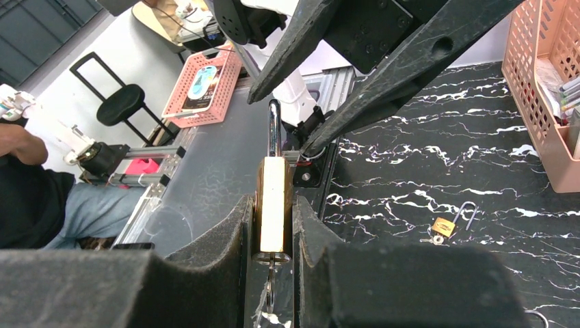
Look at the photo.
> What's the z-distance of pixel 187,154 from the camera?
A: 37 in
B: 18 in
A
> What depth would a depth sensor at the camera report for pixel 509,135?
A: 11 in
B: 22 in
B
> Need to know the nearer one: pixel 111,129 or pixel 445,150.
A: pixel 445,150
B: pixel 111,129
A
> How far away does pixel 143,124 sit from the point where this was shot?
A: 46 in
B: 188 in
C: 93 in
C
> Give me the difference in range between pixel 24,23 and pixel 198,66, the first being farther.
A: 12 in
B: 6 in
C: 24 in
C
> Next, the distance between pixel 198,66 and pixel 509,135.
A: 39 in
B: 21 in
A
